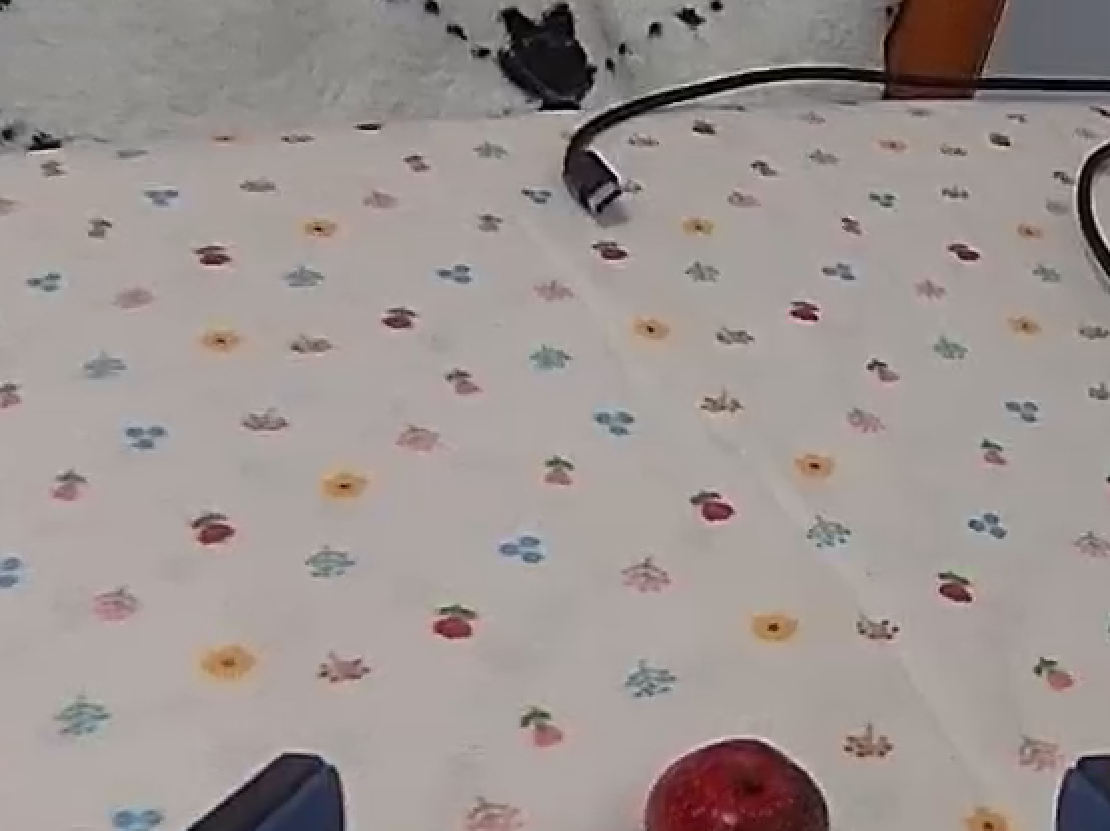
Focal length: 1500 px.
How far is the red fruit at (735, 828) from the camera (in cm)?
20.8
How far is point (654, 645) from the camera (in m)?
0.242
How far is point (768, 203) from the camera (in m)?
0.367
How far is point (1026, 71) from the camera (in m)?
1.606
